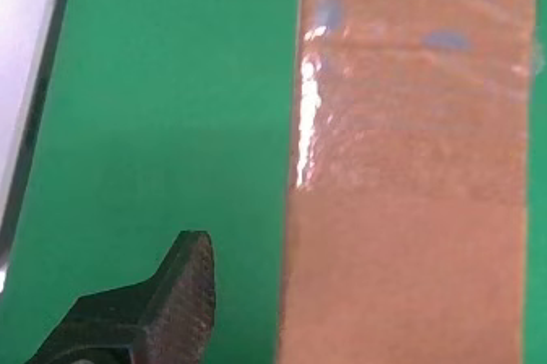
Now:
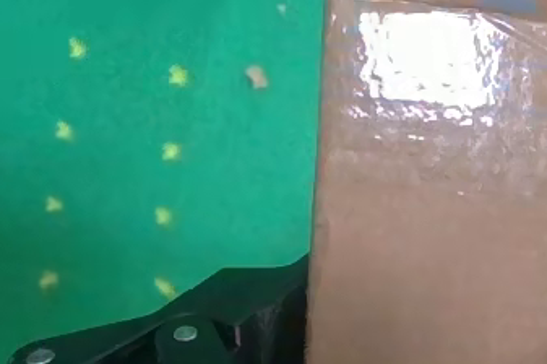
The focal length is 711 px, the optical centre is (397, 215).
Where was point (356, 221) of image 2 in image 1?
moved
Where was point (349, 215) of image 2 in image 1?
moved
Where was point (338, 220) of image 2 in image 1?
moved
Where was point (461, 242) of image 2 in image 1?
moved
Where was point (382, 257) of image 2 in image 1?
moved
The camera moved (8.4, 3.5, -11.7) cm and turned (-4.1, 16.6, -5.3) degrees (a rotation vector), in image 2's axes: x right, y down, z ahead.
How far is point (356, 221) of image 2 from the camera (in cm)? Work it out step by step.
Match in image 1: it moved, so can't triangulate
Estimated depth ≈ 12.3 cm
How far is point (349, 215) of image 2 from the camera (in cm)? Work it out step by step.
Match in image 1: it moved, so can't triangulate
Estimated depth ≈ 12.3 cm
